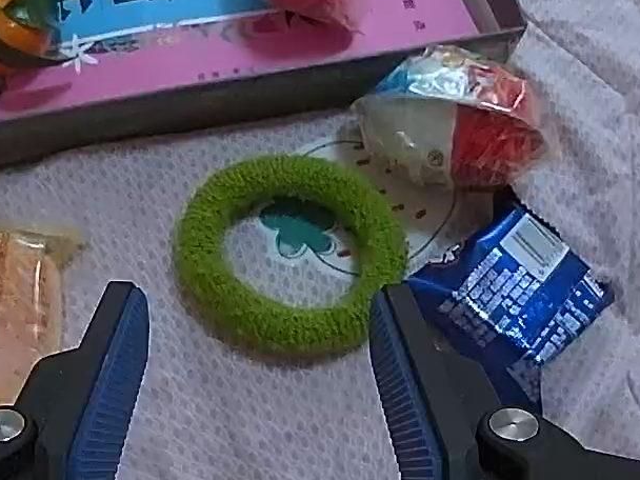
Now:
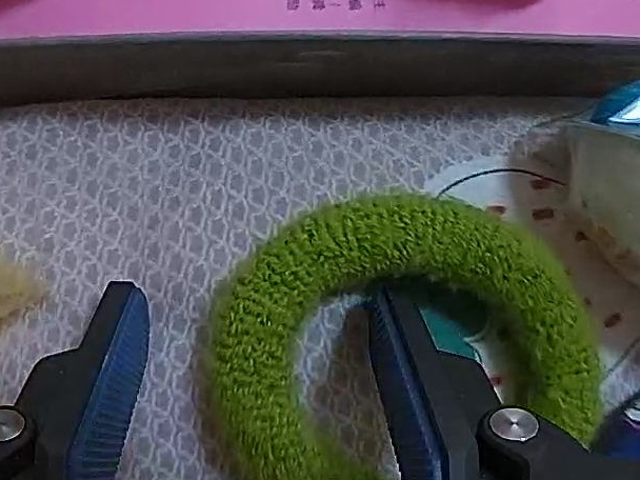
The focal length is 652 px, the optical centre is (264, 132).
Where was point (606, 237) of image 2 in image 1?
[386, 157]
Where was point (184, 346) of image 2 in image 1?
[166, 256]
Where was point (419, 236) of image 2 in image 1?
[275, 172]
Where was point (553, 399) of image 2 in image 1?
[371, 247]
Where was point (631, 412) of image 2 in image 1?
[437, 259]
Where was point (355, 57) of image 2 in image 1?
[230, 92]
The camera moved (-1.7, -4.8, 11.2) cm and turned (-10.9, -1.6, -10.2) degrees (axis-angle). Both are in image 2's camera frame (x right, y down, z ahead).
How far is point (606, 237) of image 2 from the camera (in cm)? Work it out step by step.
Match in image 1: (386, 157)
Lens distortion: too large to triangulate
Depth by eye ≈ 11.7 cm
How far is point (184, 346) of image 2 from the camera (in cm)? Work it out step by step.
Match in image 1: (166, 256)
Lens distortion: too large to triangulate
Depth by eye ≈ 12.1 cm
